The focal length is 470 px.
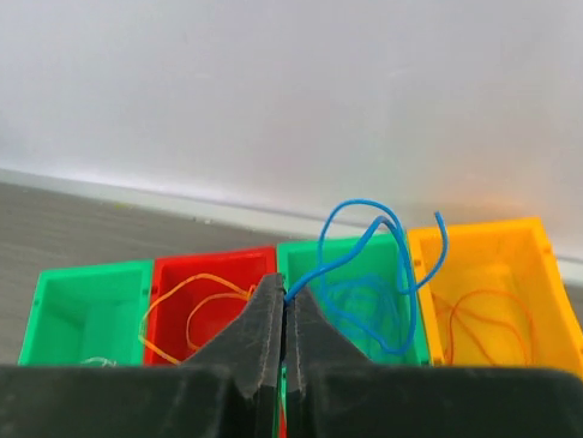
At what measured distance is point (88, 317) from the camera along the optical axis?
50.9 cm

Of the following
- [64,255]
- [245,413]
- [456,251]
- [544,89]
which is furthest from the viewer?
[64,255]

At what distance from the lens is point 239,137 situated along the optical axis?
46.7cm

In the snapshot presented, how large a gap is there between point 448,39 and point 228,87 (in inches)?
7.32

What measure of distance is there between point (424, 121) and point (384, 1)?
11.0 cm

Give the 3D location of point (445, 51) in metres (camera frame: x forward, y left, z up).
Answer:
(0.323, -0.106, 0.115)

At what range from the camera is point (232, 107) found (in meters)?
0.433

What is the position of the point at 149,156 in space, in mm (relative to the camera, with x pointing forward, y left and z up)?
(544, 164, 72)

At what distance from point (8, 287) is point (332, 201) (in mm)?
398

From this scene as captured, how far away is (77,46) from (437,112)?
0.317 m

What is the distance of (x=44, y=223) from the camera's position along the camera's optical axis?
0.602m

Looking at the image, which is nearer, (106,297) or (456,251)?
(456,251)

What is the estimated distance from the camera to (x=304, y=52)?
35.8 centimetres

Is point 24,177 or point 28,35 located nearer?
point 28,35

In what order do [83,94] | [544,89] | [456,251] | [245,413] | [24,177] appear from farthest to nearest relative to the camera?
[24,177], [83,94], [456,251], [544,89], [245,413]

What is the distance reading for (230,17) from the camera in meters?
0.349

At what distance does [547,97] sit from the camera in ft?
1.087

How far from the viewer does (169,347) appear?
1.433 ft

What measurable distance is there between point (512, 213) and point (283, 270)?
22.8 cm

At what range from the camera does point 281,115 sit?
0.424 meters

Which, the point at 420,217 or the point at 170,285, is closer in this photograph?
the point at 170,285

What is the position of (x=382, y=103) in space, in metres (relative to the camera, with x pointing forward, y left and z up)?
(0.380, -0.073, 0.092)

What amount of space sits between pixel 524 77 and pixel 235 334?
30.9 cm
